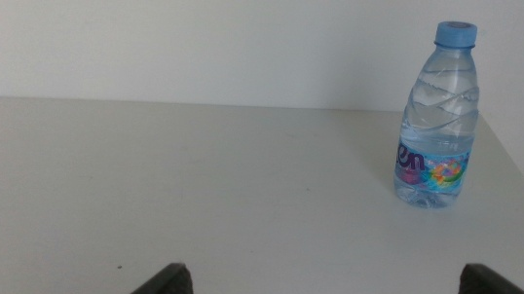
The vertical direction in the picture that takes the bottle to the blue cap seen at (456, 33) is up.
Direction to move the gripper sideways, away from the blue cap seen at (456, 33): left.
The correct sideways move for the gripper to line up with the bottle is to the right.
